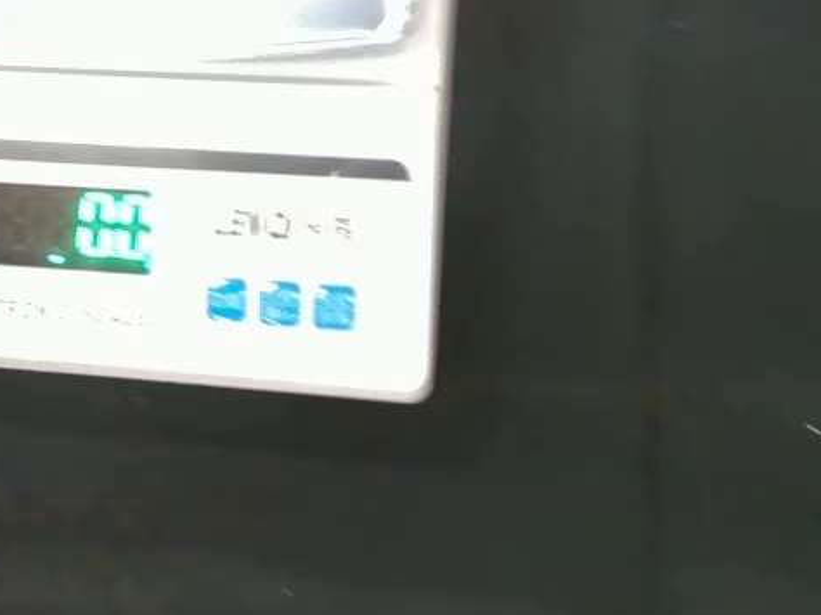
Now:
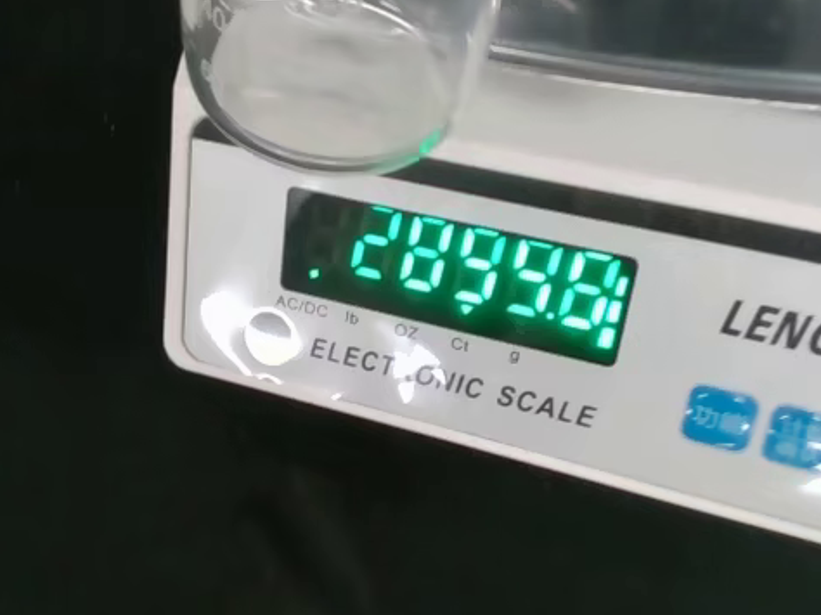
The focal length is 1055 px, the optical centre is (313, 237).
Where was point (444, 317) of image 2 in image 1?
[33, 260]
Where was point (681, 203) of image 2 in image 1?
[174, 147]
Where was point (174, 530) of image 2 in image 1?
out of view
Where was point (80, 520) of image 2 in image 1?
out of view
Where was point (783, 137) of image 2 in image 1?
[230, 96]
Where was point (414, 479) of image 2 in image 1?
[37, 410]
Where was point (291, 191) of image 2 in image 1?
out of view
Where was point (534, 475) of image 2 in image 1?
[127, 390]
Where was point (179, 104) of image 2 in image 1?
out of view
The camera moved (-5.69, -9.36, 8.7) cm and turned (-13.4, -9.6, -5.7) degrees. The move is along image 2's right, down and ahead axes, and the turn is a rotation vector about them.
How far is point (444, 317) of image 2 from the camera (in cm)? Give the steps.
Same point in image 1: (33, 260)
Lens distortion: small
With the camera's turn undone = (33, 260) rotated by (13.4, 9.6, 5.7) degrees = (223, -7)
Parallax in y = -7 − 317 = -324 px
Pixels from centre = -7 − 237 = -244 px
Depth = (focal length × move down − pixels from centre × move ahead) / parallax = (1055 × (-9.36) − (-244) × 8.7) / (-324) = (-9874.8 − (-2122.8)) / (-324) = -7752 / (-324) = 23.9 cm
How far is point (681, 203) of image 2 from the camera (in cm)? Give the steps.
Same point in image 1: (174, 147)
Lens distortion: small
With the camera's turn undone = (174, 147) rotated by (13.4, 9.6, 5.7) degrees = (372, -115)
Parallax in y = -115 − 203 = -318 px
Pixels from centre = -115 − 237 = -352 px
Depth = (focal length × move down − pixels from centre × move ahead) / parallax = (1055 × (-9.36) − (-352) × 8.7) / (-318) = (-9874.8 − (-3062.4)) / (-318) = -6812.4 / (-318) = 21.4 cm
